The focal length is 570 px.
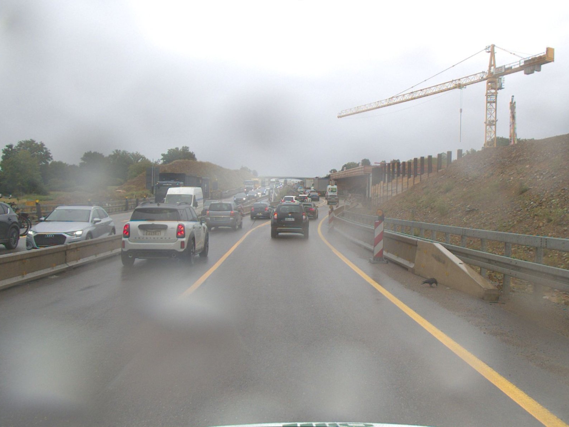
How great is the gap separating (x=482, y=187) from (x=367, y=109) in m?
16.2

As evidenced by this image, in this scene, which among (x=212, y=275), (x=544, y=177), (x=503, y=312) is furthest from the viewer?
(x=544, y=177)

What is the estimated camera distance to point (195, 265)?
14149mm

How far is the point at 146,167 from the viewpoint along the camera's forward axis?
1393 cm

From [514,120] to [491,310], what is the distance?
75.8m

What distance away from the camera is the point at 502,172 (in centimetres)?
3030

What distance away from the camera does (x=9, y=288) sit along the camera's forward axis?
425 inches

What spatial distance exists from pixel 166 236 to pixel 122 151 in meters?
2.21

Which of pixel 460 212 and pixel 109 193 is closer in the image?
pixel 109 193

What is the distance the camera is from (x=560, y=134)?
30.2 metres

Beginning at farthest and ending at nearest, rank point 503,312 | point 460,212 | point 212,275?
point 460,212 > point 212,275 > point 503,312

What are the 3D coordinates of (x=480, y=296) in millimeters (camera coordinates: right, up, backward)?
(3579, -1448, -10399)

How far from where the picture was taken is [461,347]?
21.4 feet

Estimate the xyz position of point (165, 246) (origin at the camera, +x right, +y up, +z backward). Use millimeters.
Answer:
(-2846, -748, -13875)

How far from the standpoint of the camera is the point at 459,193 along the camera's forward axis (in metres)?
32.0

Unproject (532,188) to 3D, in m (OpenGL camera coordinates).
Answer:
(10.69, 1.05, -24.55)

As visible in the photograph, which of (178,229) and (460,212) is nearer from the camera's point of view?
(178,229)

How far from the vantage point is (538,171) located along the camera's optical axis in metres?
26.0

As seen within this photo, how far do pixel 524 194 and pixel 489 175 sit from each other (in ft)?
24.7

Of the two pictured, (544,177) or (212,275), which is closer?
(212,275)

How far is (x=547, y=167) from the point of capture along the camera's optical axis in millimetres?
25765

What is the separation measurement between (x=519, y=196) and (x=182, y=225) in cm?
1629

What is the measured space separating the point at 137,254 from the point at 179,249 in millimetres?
1178
